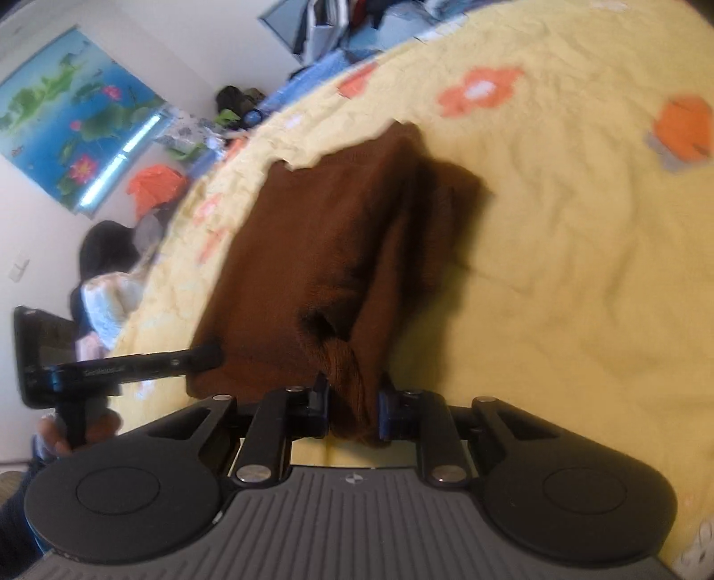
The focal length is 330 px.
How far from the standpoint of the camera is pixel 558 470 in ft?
0.17

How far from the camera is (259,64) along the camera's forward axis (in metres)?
2.26

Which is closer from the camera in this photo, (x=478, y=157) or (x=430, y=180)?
(x=430, y=180)

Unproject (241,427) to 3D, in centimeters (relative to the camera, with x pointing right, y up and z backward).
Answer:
(-3.1, -3.6, -8.5)

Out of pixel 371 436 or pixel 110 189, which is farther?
pixel 110 189

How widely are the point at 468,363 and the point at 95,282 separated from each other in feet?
3.07

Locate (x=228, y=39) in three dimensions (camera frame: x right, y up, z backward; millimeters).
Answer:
(-1051, 2197, -2021)

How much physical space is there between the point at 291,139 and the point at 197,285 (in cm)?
30.0

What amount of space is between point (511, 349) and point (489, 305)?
2.8 centimetres

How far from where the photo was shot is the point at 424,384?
0.16 meters

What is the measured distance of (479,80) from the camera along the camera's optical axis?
275 mm

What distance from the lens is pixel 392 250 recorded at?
0.15m

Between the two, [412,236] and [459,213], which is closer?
[412,236]

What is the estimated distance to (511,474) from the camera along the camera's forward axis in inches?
2.12

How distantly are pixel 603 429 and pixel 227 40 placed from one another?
3.18 m

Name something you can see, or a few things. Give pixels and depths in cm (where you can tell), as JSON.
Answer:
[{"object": "bedspread", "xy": [580, 290], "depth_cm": 13.1}, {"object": "brown garment", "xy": [312, 249]}]

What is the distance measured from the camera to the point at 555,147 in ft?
0.58

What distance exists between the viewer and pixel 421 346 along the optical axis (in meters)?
0.17
